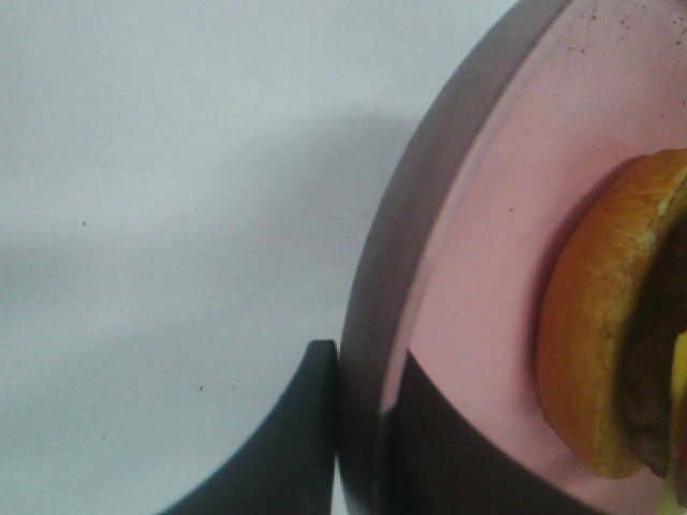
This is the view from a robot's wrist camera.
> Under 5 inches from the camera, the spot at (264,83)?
Nope
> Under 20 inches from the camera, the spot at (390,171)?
Yep
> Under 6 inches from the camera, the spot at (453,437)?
Yep
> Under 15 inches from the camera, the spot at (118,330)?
Yep
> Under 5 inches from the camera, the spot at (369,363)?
Yep
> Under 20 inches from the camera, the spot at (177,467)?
Yep
